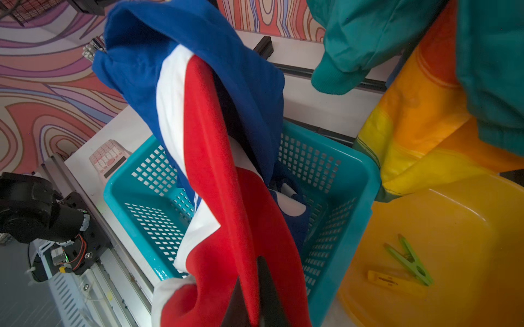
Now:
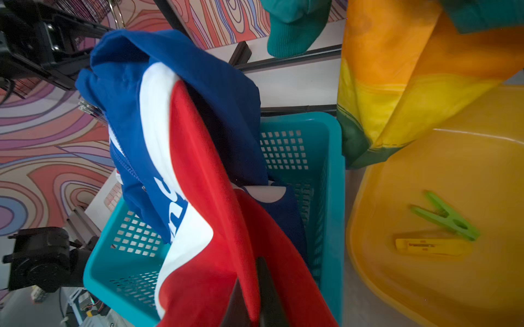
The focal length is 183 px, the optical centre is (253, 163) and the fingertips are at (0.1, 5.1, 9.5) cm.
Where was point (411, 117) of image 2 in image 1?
[419, 176]
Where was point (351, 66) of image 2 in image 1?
[393, 126]
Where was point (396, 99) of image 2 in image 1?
[413, 161]
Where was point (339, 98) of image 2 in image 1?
[361, 133]
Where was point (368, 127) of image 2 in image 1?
[384, 171]
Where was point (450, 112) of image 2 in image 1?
[447, 180]
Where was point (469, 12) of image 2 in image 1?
[494, 134]
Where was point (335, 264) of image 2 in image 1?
[330, 288]
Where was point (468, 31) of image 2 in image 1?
[486, 142]
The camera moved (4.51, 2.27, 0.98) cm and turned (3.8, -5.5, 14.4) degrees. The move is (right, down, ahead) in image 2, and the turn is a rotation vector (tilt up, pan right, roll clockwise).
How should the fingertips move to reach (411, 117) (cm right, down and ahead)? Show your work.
Match in image 1: (419, 176)
Lens distortion: small
Without the rotation = (419, 176) rotated by (-3.8, 5.5, -14.4) degrees = (453, 142)
Parallax in x = 453 - 411 = 42 px
Pixels from centre = 453 - 253 = 200 px
Depth = (focal length × move right - pixels from centre × move ahead) / parallax = (183 × 4.51 - 200 × 0.98) / 42 = (825.33 - 196) / 42 = 629.33 / 42 = 15.0 cm
Right of the camera ≈ 13.0 cm
Down from the camera ≈ -3.5 cm
Offset = (right, down, depth) - fingertips = (13.0, -3.5, 15.0) - (0.1, 5.1, 9.5) = (12.9, -8.6, 5.5) cm
Between the fingers? no
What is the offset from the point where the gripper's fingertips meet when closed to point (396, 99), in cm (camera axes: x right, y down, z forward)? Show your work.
Match in image 1: (413, 161)
Lens distortion: small
Without the rotation = (413, 161) rotated by (-3.8, 5.5, -14.4) degrees = (441, 128)
Parallax in x = 441 - 396 = 45 px
Pixels from centre = 441 - 253 = 188 px
Depth = (focal length × move right - pixels from centre × move ahead) / parallax = (183 × 4.51 - 188 × 0.98) / 45 = (825.33 - 184.24) / 45 = 641.09 / 45 = 14.2 cm
Right of the camera ≈ 11.1 cm
Down from the camera ≈ -4.6 cm
Offset = (right, down, depth) - fingertips = (11.1, -4.6, 14.2) - (0.1, 5.1, 9.5) = (11.0, -9.7, 4.7) cm
Between the fingers? no
